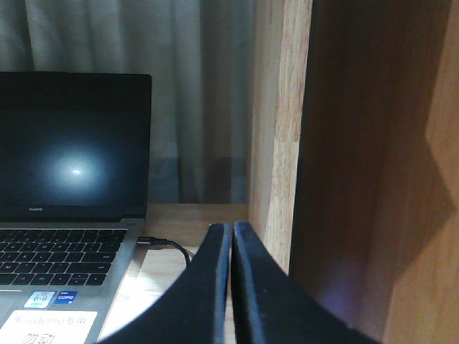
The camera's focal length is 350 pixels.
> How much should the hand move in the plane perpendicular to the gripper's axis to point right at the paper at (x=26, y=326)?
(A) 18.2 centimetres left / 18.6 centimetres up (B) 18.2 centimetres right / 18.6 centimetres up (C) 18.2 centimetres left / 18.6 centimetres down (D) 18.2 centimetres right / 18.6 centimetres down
(C) 18.2 centimetres left / 18.6 centimetres down
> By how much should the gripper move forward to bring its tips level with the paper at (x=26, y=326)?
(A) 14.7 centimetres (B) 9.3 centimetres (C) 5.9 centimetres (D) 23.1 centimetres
(A) 14.7 centimetres
